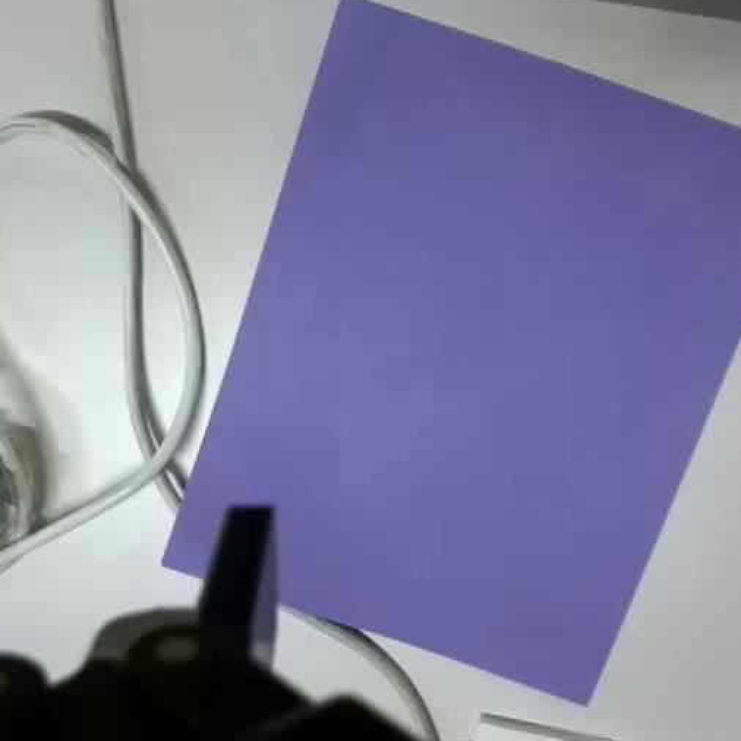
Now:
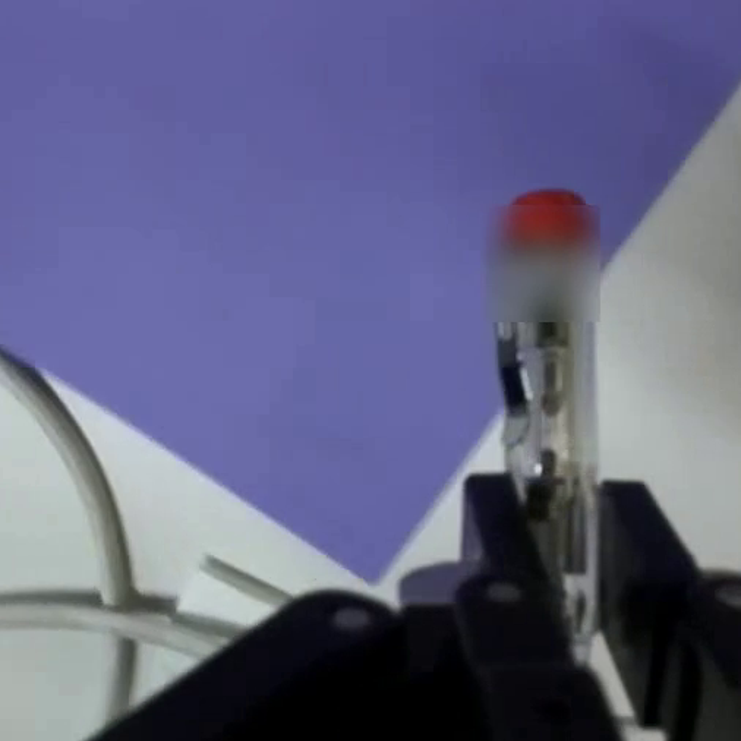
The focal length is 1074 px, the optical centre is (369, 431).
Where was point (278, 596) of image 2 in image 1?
[530, 726]
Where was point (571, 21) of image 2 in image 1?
[618, 376]
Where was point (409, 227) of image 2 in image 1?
[557, 500]
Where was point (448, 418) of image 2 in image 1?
[606, 598]
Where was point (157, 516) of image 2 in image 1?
[447, 698]
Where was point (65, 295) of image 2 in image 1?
[369, 583]
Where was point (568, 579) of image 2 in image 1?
moved
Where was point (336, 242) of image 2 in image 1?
[518, 517]
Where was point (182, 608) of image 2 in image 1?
out of view
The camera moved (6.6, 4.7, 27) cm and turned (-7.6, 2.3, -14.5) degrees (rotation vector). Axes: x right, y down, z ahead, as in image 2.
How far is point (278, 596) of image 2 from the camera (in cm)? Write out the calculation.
In image 1: (530, 726)
Lens distortion: small
Corrected for the turn = (530, 726) rotated by (7.6, -2.3, 14.5) degrees = (424, 602)
Shift in x = 424 − 278 = 146 px
Pixels from centre = 424 − 369 = 55 px
Depth = (focal length × move right − pixels from centre × move ahead) ÷ shift = (1074 × 6.6 − 55 × 27) ÷ 146 = (7088.4 − 1485) ÷ 146 = 5603.4 ÷ 146 = 38.4 cm
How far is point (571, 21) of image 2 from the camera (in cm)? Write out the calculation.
In image 1: (618, 376)
Lens distortion: small
Corrected for the turn = (618, 376) rotated by (7.6, -2.3, 14.5) degrees = (600, 293)
Shift in y = 293 − 21 = 272 px
Pixels from centre = 293 − 431 = -138 px
Depth = (focal length × move down − pixels from centre × move ahead) ÷ shift = (1074 × 4.7 − (-138) × 27) ÷ 272 = (5047.8 − (-3726)) ÷ 272 = 8773.8 ÷ 272 = 32.3 cm
